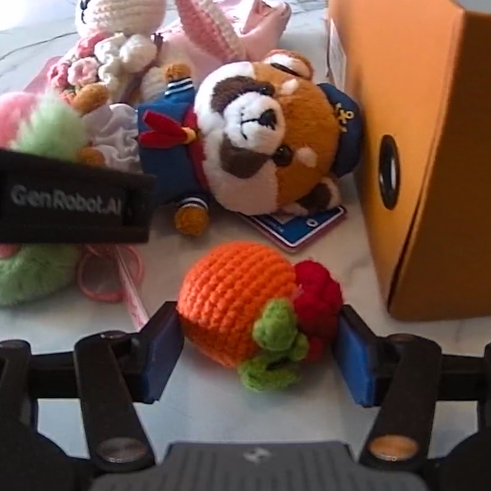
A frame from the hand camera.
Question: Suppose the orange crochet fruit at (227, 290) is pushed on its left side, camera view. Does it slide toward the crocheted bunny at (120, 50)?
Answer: no

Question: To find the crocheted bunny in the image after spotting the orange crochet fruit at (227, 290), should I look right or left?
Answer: left

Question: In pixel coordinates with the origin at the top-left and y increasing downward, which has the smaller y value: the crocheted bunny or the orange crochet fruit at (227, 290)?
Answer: the crocheted bunny

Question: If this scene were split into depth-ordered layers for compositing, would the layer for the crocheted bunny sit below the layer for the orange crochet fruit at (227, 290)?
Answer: yes

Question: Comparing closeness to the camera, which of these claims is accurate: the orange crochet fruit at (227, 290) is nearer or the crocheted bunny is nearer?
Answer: the orange crochet fruit is nearer

